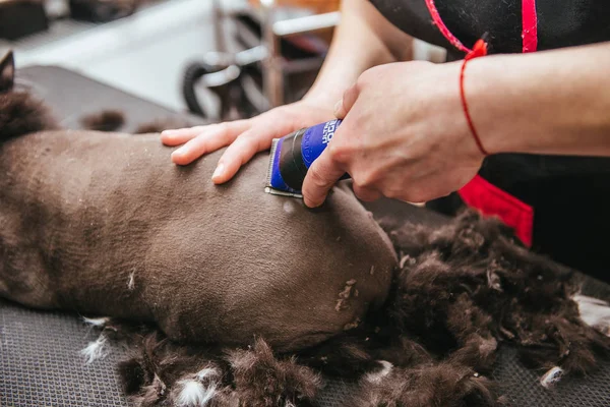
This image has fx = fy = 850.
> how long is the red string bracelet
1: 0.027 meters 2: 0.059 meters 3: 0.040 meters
2: 0.059 meters
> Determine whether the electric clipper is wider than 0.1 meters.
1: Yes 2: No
2: No
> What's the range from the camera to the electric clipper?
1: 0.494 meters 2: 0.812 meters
1: 0.494 meters
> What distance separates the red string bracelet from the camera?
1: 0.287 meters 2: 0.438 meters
2: 0.438 meters
